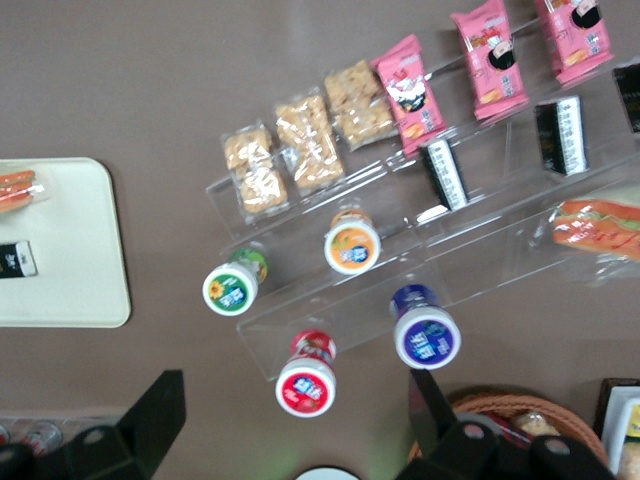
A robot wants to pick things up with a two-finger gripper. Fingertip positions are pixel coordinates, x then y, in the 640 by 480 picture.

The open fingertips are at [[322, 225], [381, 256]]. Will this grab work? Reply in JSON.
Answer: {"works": true}

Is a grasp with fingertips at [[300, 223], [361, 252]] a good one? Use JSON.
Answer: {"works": false, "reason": "finger_hits_object"}

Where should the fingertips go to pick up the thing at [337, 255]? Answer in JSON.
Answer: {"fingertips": [[317, 240], [388, 242]]}

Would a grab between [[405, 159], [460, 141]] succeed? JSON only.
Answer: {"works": true}

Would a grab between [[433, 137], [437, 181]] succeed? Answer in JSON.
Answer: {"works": false, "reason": "finger_hits_object"}

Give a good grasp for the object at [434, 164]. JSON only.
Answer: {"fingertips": [[418, 181], [463, 163]]}

